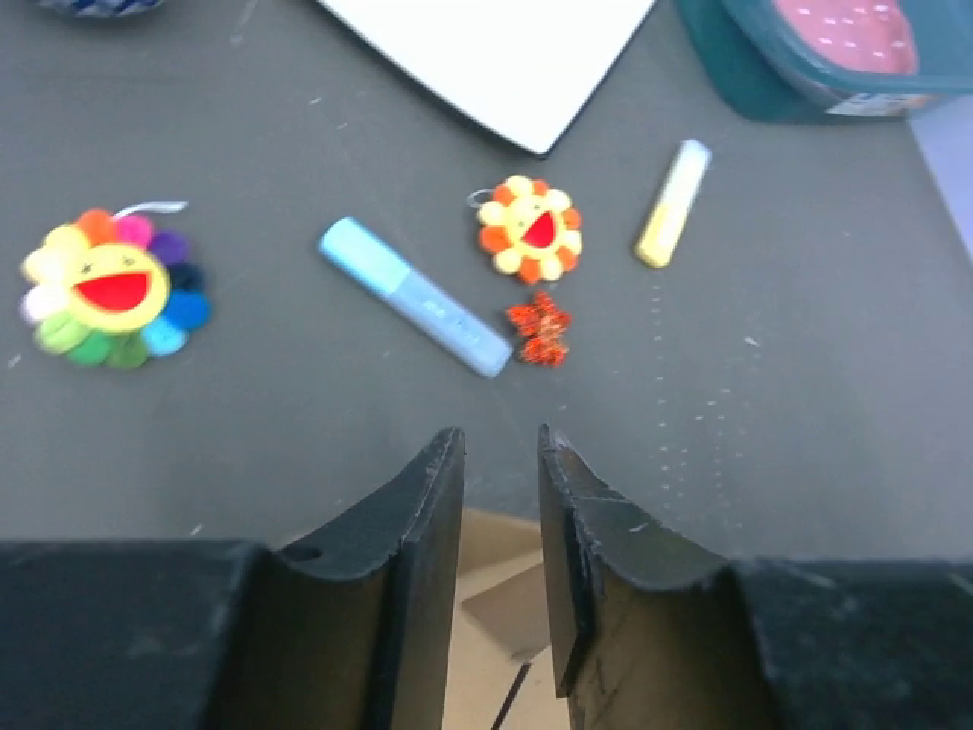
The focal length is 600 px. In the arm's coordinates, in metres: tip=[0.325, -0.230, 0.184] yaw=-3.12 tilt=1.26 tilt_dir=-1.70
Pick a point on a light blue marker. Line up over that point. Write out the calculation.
Light blue marker: pixel (350, 244)
Where the gripper would land: (369, 513)
Gap right in the picture ~ -0.024 m
Gap up in the picture ~ 0.135 m
Picture right, in the arm's axes = (cos(yaw), sin(yaw)) = (cos(-3.12), sin(-3.12)) = (-1.000, -0.022)
Picture up, in the arm's axes = (-sin(yaw), cos(yaw)) = (0.022, -1.000)
Move = gap right * picture right + gap up * picture up = -0.024 * (-1.000, -0.022) + 0.135 * (0.022, -1.000) = (0.027, -0.134) m
Goal = tip + move = (0.325, -0.230) + (0.027, -0.134) = (0.352, -0.364) m
Length of the move = sqrt(0.027**2 + (-0.134)**2) = 0.137 m
Lined up already (within 0.02 m)? 0.137 >= 0.02, so no
